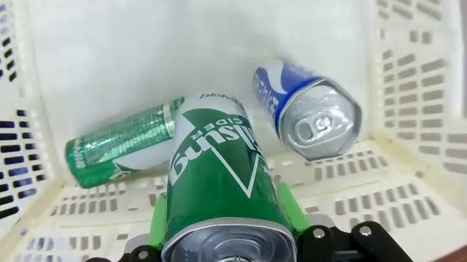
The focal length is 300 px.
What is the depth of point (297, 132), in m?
0.18
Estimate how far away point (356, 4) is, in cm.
27.1
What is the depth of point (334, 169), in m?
0.26
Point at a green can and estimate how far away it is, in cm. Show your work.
Location: (134, 144)
Endpoints: (121, 121), (140, 169)
Span in the image = √((140 − 121)² + (169 − 121)²) = 52 px
Real span ≈ 4.9 cm
Depth = focal length × real span ÷ span in the image = 300 × 4.9 ÷ 52 = 28.3 cm
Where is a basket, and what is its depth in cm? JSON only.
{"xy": [83, 25], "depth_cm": 27.5}
